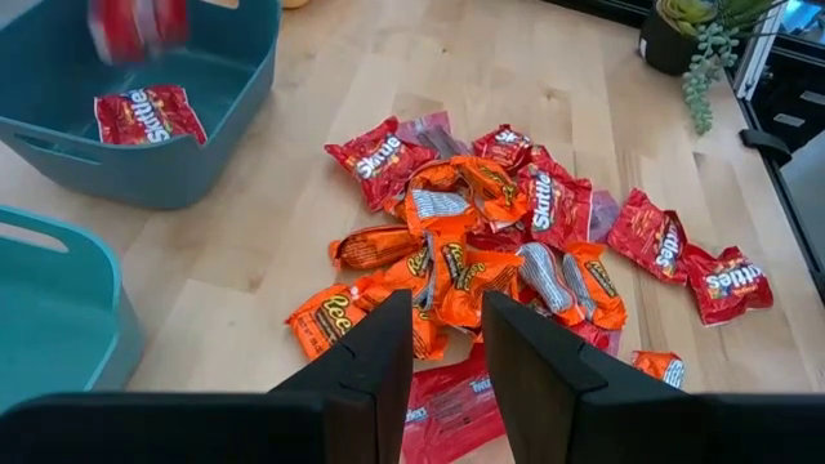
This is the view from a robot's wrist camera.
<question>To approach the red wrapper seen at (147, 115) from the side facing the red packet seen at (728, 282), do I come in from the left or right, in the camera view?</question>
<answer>right</answer>
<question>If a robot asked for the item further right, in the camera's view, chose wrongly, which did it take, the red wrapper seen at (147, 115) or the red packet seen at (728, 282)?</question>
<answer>the red wrapper</answer>
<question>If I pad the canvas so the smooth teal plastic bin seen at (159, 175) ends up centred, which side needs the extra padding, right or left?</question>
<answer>left</answer>
